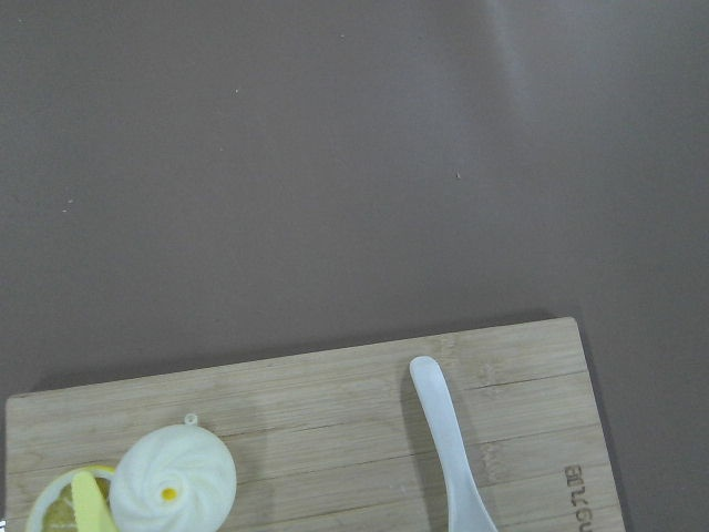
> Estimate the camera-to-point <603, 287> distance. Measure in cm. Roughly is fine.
Roughly 34 centimeters.
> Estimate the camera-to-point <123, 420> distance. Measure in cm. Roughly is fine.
Roughly 28 centimeters.
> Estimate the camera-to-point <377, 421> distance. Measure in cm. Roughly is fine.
Roughly 29 centimeters.
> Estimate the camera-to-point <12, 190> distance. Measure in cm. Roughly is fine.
Roughly 32 centimeters.
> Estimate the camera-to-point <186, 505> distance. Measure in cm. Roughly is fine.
Roughly 24 centimeters.
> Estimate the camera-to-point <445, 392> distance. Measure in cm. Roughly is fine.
Roughly 29 centimeters.
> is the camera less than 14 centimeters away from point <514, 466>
no
